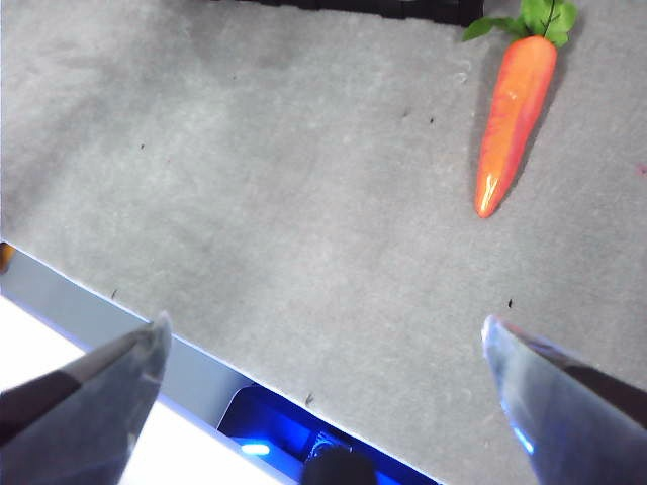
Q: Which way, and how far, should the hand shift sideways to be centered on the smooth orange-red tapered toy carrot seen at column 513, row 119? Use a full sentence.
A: For the fingers to line up with the smooth orange-red tapered toy carrot seen at column 513, row 119, the hand should shift 13.3 cm to the right.
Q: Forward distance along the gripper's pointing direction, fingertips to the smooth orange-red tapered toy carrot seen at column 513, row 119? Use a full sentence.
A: Measured along the approach axis, the fingertips are short of the smooth orange-red tapered toy carrot seen at column 513, row 119 by 22.7 cm.
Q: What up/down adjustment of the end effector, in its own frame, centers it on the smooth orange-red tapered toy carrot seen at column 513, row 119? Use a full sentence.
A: The up/down offset of the smooth orange-red tapered toy carrot seen at column 513, row 119 from the tool axis, in gripper coordinates, is 3.4 cm up.
